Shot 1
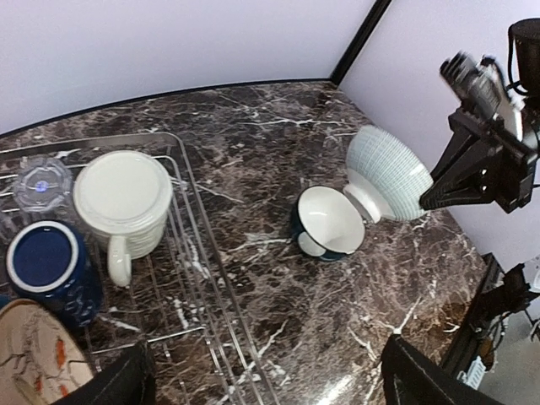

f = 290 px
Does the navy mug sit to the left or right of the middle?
left
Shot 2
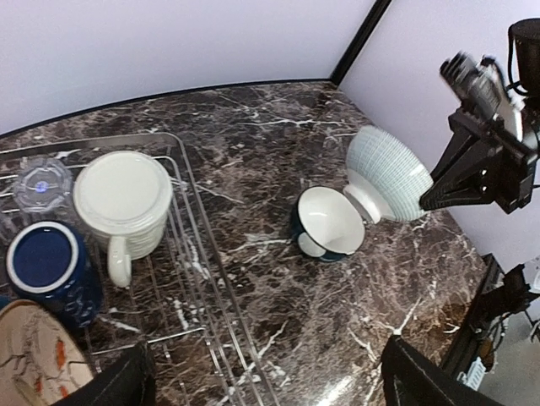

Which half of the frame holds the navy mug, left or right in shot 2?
left
